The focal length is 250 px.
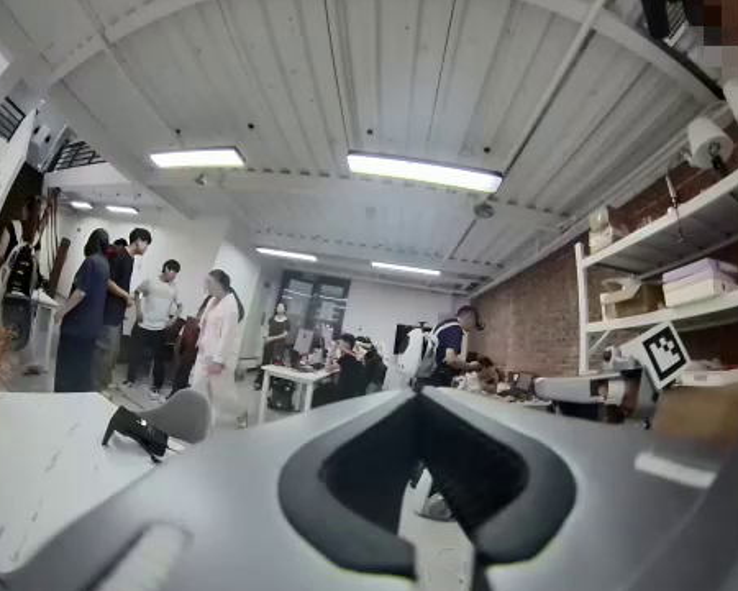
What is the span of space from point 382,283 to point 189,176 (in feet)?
13.409

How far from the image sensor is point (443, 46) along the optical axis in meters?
1.009

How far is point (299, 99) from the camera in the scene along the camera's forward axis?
1.635 meters

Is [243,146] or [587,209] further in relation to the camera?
[243,146]

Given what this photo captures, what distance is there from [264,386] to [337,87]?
284.0 cm

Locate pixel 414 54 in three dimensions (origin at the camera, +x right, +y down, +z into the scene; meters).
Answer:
(0.226, -1.497, 1.114)

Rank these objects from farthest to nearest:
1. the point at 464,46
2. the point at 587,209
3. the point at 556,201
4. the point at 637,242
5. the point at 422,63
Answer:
the point at 556,201, the point at 587,209, the point at 422,63, the point at 464,46, the point at 637,242

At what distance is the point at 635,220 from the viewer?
125.1 cm

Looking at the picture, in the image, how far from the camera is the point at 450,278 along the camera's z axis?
478.4cm

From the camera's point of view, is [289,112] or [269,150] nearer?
[289,112]

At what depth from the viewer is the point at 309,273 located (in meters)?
5.587

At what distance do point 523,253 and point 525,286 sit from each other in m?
0.662

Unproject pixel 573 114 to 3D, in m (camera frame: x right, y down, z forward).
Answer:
(1.426, -1.292, 1.115)

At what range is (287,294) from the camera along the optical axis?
5.570m

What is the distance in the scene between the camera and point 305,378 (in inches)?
97.91

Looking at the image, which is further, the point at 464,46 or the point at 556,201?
the point at 556,201

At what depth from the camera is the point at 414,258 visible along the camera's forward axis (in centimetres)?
448.9

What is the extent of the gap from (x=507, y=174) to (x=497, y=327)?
275.7 cm

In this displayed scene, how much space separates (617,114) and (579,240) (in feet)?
4.510

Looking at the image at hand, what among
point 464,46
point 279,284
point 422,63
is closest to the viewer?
point 464,46

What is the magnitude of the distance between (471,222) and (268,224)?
3.546 m

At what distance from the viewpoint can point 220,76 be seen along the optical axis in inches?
56.82

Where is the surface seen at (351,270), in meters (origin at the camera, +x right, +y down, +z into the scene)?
(-0.381, -0.550, 5.390)
